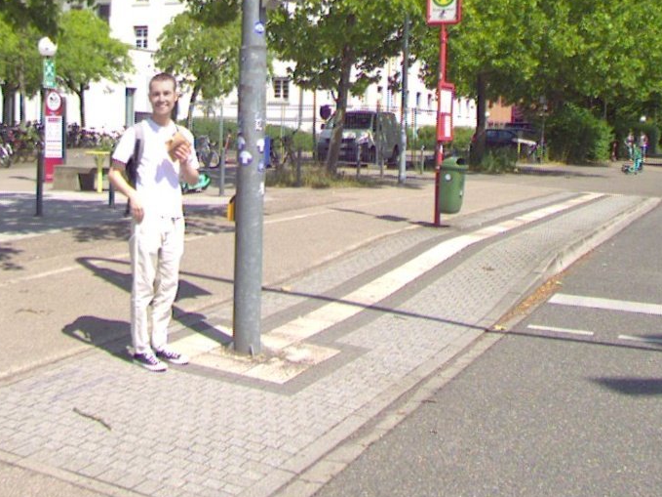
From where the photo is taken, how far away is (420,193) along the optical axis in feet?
61.6

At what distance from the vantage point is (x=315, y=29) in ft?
62.8

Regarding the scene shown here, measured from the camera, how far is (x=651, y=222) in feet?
57.2

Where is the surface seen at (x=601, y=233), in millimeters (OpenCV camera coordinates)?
(3668, -230, 13835)

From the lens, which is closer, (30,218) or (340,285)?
(340,285)

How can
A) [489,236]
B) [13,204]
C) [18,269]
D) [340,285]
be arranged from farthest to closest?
[13,204] > [489,236] > [340,285] > [18,269]

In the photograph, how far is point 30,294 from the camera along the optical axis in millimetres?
7688

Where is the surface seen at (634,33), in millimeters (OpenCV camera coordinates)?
(9272, -6410, 30584)

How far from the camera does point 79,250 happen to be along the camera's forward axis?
9708 mm

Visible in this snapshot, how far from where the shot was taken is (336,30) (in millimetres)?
20485

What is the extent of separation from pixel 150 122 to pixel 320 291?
3.11m

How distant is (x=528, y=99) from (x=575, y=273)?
42982 mm

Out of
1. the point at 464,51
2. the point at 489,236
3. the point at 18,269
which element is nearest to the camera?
the point at 18,269

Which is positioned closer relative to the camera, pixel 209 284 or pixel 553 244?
pixel 209 284

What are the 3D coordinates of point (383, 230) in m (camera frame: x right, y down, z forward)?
(0.62, -0.22, 12.04)

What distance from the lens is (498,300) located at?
29.2ft

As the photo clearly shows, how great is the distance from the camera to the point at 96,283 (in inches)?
325

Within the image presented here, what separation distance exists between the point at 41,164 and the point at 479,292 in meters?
6.40

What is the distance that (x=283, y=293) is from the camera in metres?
8.57

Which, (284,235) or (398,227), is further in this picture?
(398,227)

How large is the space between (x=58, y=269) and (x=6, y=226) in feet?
9.21

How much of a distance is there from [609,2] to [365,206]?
68.2 feet

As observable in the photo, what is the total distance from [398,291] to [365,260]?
49.1 inches
